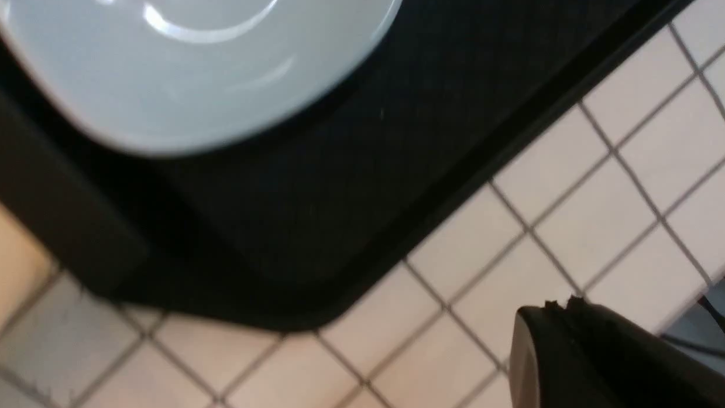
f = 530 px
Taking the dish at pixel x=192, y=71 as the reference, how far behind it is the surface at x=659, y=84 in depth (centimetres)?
3.7 centimetres
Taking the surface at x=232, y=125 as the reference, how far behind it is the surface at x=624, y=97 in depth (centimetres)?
3.7 centimetres
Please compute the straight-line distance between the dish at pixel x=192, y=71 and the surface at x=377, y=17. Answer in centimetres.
6.7 centimetres
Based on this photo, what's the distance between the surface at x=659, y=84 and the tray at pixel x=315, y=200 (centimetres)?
15.2 centimetres
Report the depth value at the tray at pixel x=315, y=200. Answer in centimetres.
19.8 centimetres
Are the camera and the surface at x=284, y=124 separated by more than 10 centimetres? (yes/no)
yes
